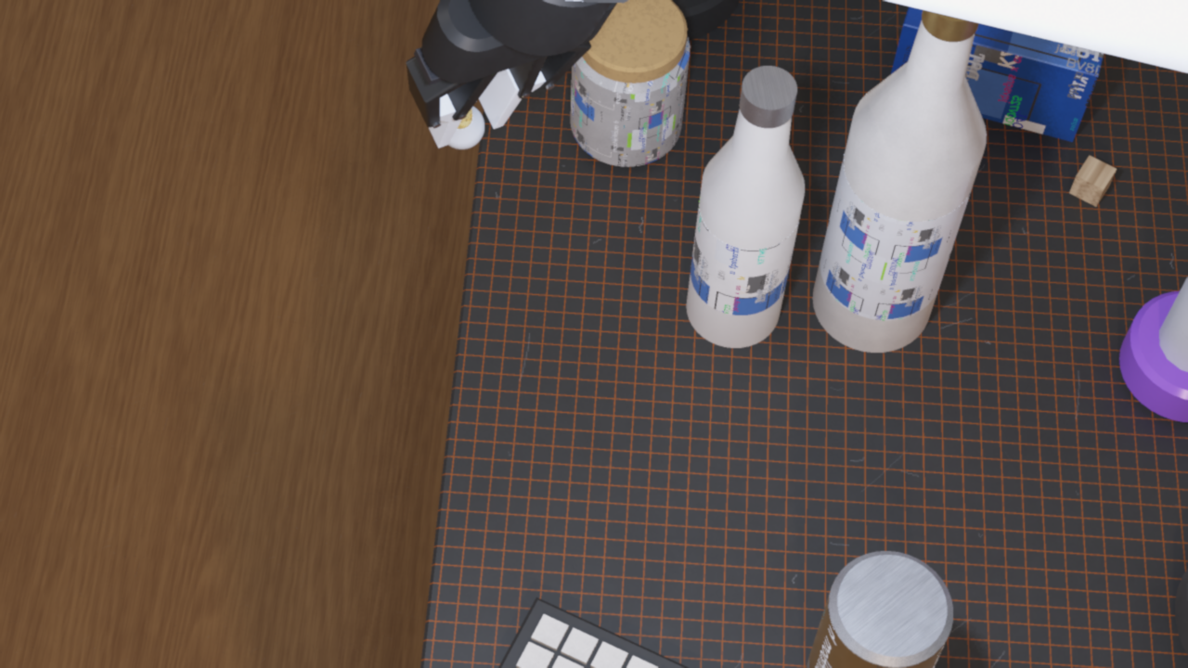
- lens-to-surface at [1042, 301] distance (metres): 1.32
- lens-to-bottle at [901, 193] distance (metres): 1.14
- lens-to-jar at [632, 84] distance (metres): 1.29
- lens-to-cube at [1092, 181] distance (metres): 1.34
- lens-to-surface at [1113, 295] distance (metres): 1.32
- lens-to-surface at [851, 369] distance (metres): 1.29
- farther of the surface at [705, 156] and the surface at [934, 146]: surface at [705, 156]
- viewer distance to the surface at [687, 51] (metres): 1.30
